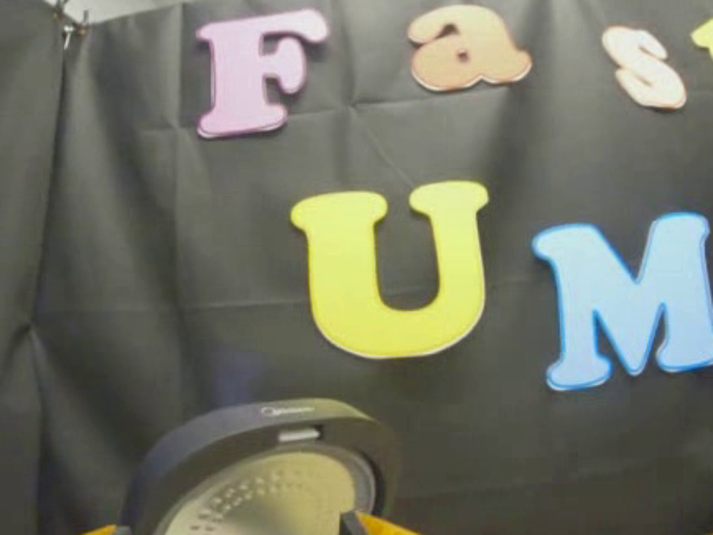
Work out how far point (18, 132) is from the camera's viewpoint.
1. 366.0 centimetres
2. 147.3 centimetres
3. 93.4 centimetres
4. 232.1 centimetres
3. 93.4 centimetres
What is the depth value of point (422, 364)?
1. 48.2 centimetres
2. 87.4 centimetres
2. 87.4 centimetres
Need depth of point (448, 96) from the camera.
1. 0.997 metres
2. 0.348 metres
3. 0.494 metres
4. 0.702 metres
1. 0.997 metres
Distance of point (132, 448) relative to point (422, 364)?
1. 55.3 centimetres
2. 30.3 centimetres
1. 55.3 centimetres
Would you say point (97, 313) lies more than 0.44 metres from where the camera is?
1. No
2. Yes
2. Yes
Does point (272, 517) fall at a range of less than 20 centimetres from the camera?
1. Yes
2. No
2. No
